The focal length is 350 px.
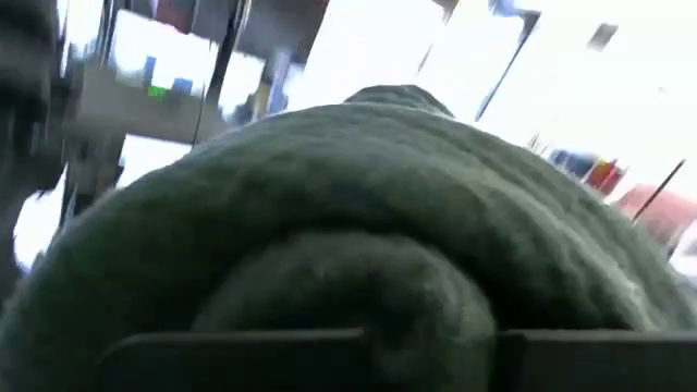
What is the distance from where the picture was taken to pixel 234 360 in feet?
0.112

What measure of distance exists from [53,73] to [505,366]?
13.55 inches

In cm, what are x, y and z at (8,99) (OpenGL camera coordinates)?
(-25.0, 7.1, -25.4)

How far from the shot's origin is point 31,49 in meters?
0.245

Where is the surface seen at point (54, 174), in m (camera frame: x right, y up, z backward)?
(-0.246, 0.019, -0.289)

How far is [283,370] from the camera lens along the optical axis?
3.5 centimetres

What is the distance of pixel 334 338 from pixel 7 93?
34.1 cm

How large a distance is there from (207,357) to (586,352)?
3.7 centimetres

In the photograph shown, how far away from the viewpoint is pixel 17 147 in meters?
0.254

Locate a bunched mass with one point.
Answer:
(349, 294)

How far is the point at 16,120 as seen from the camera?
0.257m

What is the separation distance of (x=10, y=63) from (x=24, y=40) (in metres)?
0.021

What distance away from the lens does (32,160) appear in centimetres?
26.0

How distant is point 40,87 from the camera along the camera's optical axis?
25.3 centimetres

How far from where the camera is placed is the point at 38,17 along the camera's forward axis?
0.285 meters
